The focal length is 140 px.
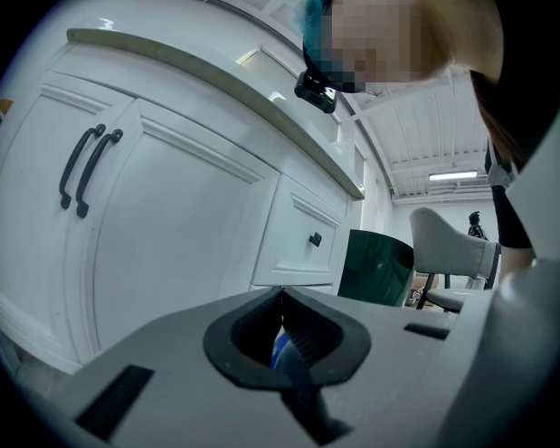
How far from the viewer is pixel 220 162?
201 mm

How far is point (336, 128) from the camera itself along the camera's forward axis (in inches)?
67.77

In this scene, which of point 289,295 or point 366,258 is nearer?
point 289,295

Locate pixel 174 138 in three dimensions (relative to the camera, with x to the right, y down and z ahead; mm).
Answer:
(-158, -128, 153)

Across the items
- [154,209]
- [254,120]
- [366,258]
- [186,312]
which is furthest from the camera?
[366,258]

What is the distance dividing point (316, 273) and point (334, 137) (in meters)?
1.993

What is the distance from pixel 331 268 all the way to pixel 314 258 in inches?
3.81

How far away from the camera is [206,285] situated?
0.633 ft

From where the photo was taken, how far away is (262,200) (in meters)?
0.248

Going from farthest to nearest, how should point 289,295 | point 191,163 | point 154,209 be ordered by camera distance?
1. point 191,163
2. point 154,209
3. point 289,295

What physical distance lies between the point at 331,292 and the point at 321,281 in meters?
0.086

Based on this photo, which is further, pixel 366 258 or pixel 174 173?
pixel 366 258

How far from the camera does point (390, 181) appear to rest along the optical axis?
2867 mm

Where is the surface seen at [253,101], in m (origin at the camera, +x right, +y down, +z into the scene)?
(-0.051, -0.237, 0.209)

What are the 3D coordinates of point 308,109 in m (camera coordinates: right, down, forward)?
(0.327, -1.356, 1.305)

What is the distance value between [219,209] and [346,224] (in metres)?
0.407

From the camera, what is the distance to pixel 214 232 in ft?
0.663

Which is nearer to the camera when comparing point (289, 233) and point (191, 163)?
point (191, 163)

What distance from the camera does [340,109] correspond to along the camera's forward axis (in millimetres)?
1563

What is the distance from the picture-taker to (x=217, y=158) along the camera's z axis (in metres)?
0.197

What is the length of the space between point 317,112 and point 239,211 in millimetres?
1915

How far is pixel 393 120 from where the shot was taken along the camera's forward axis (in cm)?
159.7

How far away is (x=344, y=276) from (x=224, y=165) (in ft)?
2.832
